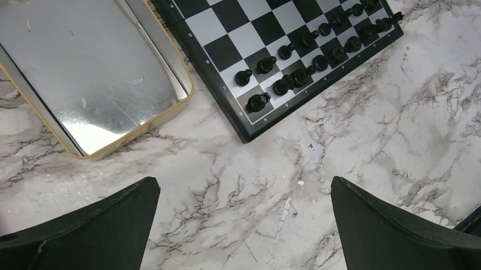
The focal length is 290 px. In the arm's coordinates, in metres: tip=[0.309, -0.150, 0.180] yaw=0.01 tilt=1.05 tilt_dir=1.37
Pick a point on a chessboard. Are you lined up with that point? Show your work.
Chessboard: at (273, 37)
Spot straight below the gripper: (195, 186)
Gap right in the picture ≈ 0.080 m
Gap up in the picture ≈ 0.167 m
Picture right, in the arm's axes = (cos(yaw), sin(yaw)) = (cos(0.01), sin(0.01)) = (1.000, 0.010)
Picture up, in the arm's axes = (-sin(yaw), cos(yaw)) = (-0.010, 1.000)
Move = gap right × picture right + gap up × picture up = 0.080 × (1.000, 0.010) + 0.167 × (-0.010, 1.000) = (0.078, 0.168) m
Goal = tip + move = (0.309, -0.150) + (0.078, 0.168) = (0.387, 0.018) m
Length of the move = √(0.078² + 0.168²) = 0.185 m
Lined up (within 0.02 m)? 0.185 ≥ 0.02, so no
